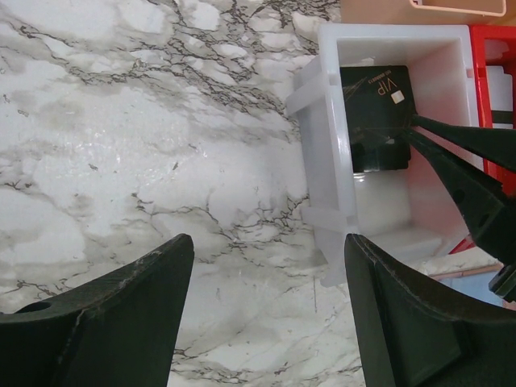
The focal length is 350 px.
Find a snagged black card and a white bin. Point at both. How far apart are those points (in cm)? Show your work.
Snagged black card: pixel (377, 88), depth ~ 28.5 cm
White bin: pixel (393, 205), depth ~ 32.0 cm
Gap across the image ~ 10.0 cm
Depth gap = 32.0 - 28.5 = 3.5 cm
Distance = sqrt(gap across the image**2 + depth gap**2) = sqrt(10.0**2 + 3.5**2) = 10.6 cm
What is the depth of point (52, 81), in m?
0.233
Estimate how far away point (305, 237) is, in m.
0.296
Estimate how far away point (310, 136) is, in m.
0.265
